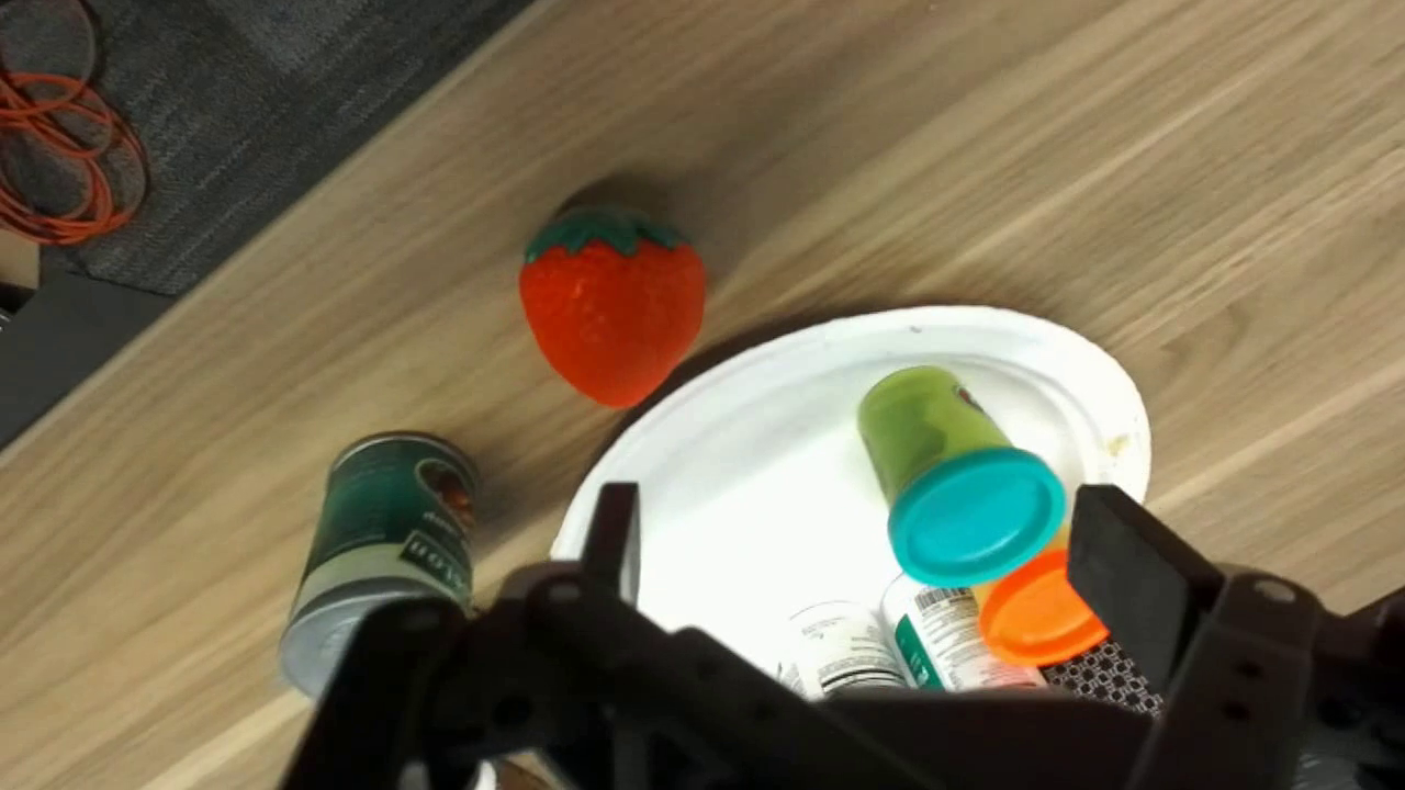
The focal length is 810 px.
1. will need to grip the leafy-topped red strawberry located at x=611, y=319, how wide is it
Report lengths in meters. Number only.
0.046
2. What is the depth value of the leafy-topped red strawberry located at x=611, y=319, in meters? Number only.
0.186
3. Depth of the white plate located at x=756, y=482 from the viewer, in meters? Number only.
0.276
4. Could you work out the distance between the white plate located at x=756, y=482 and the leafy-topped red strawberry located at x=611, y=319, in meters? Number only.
0.109
